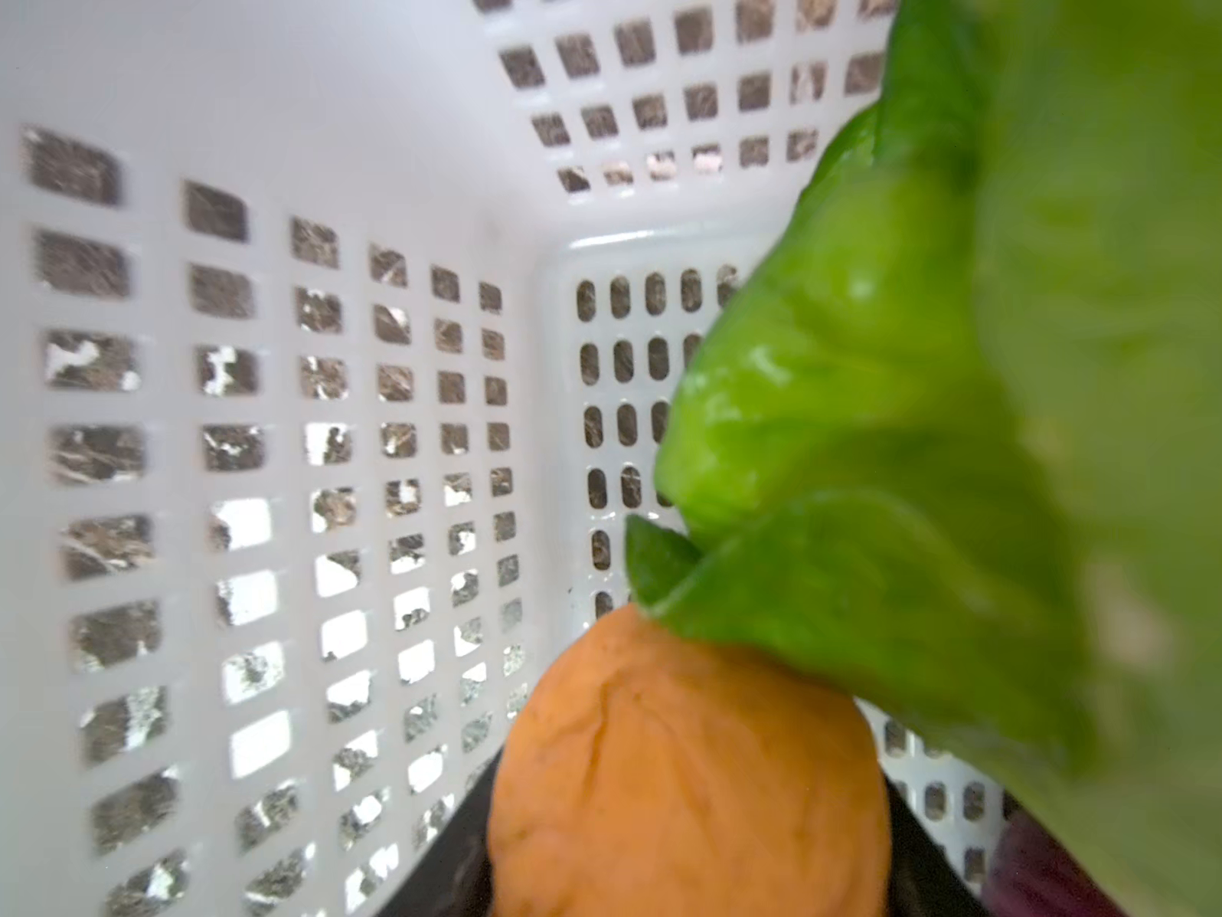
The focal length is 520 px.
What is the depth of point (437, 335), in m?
0.11
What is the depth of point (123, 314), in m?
0.06
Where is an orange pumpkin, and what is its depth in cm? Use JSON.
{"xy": [718, 777], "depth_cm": 6.0}
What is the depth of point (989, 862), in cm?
6.4
